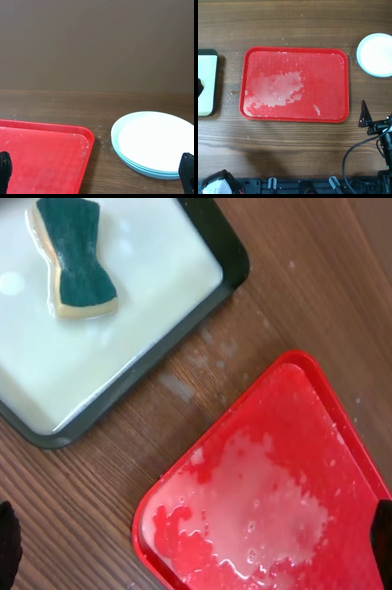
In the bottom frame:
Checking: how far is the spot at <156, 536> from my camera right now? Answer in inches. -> About 13.4 in
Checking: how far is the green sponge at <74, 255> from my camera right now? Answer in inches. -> About 11.2 in
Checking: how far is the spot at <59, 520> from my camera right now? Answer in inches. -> About 11.8 in
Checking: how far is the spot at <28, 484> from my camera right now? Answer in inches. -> About 11.4 in
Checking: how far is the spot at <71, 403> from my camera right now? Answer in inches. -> About 11.9 in
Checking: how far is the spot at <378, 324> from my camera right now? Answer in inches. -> About 20.6 in
